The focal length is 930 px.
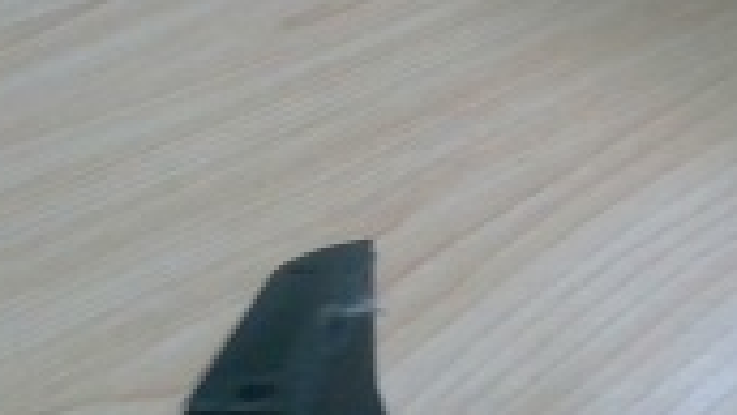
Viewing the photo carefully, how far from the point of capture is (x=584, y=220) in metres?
0.200

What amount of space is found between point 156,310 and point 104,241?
0.028 meters

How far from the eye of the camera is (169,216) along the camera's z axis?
0.229 metres

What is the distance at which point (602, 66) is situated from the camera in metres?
0.239

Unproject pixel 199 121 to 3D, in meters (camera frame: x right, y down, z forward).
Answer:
(-0.042, -0.022, 0.254)

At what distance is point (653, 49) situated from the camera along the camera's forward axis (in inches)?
9.45

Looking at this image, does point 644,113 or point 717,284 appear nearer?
point 717,284

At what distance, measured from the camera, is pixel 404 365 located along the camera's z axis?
182mm

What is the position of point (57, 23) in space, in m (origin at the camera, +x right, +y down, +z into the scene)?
(-0.092, -0.055, 0.303)

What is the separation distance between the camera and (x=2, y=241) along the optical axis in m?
0.233

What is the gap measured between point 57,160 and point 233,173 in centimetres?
4.9

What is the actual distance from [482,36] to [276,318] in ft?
0.597

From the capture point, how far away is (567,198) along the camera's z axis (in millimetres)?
206

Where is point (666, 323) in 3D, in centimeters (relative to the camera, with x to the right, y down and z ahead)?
(5.9, 2.3, 17.6)

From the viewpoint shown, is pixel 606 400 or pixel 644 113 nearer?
pixel 606 400

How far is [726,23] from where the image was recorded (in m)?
0.242

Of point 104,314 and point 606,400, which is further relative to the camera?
point 104,314

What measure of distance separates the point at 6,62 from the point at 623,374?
0.209 m

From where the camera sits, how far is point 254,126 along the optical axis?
247 mm

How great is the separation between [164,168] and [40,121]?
4.7 cm

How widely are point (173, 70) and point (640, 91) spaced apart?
0.424 ft
